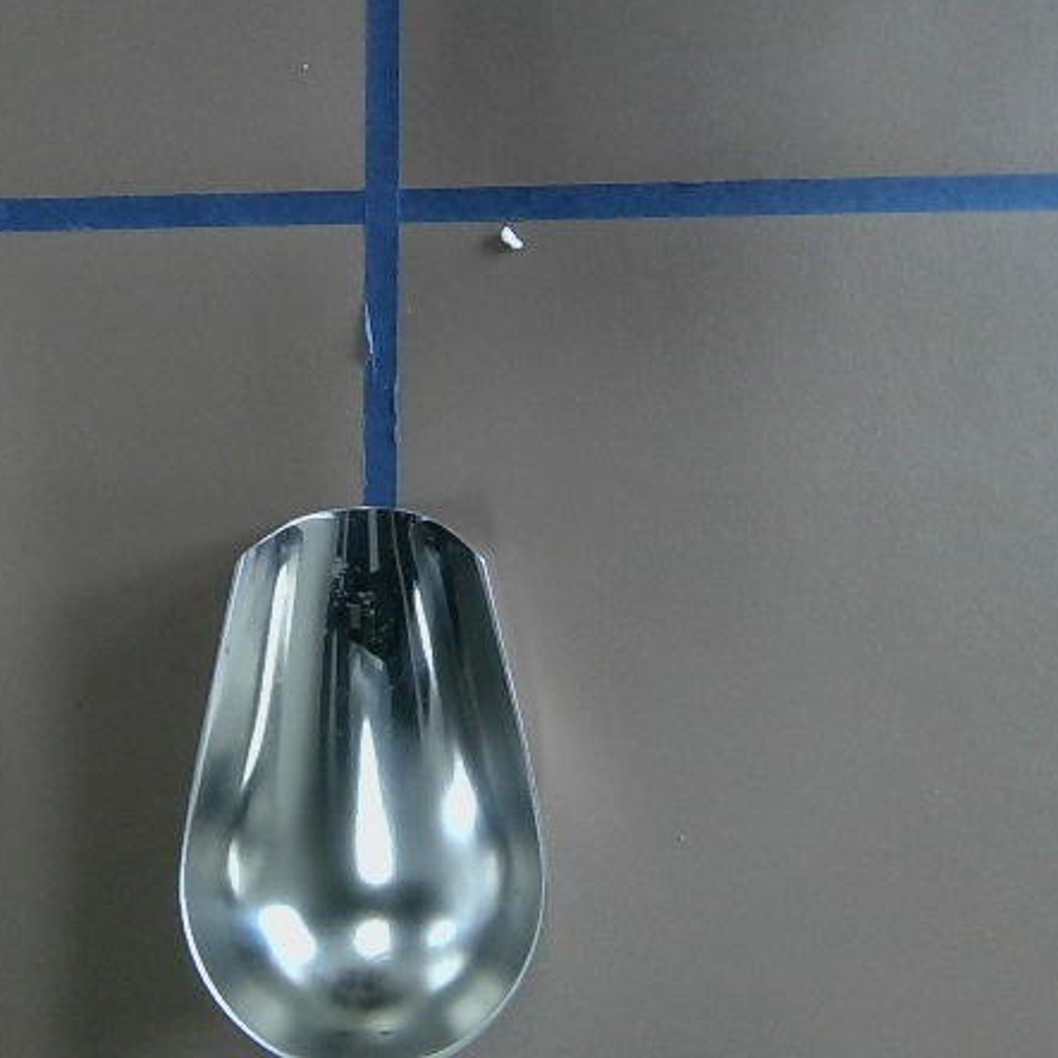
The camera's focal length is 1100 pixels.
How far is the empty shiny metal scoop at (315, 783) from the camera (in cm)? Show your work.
Physical size: about 9.4 cm
Opposite edges: (194, 783), (531, 783)
Size in pixels = 531 - 194 = 337 px
Distance = focal length * physical size / size in pixels = 1100 * 9.4 / 337 = 30.7 cm
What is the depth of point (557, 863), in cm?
32.8
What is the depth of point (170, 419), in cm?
33.6
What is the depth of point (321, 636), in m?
0.32
